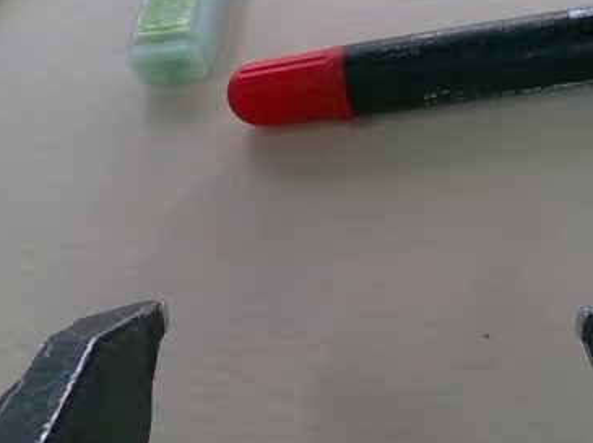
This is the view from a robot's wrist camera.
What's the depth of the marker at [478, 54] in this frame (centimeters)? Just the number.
15.2
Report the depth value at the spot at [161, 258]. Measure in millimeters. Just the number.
161
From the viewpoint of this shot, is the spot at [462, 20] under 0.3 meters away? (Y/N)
Y
